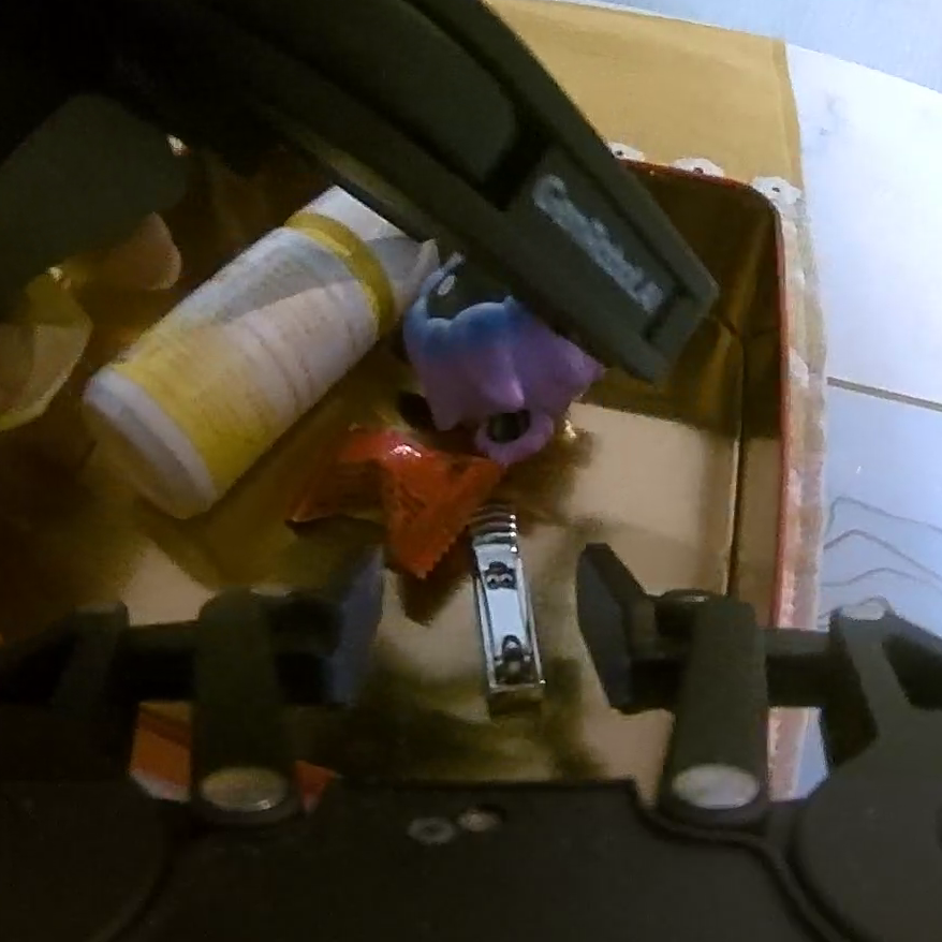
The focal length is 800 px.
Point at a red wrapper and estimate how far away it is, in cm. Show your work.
Location: (425, 490)
Edges: (326, 462), (465, 524)
Apparent span = sqrt((465 - 326)^2 + (524 - 462)^2) = 152 px
Real span ≈ 3.8 cm
Depth = focal length * real span / apparent span = 800 * 3.8 / 152 = 20.0 cm
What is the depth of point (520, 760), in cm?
16.9
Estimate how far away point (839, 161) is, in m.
0.344
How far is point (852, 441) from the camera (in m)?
0.235
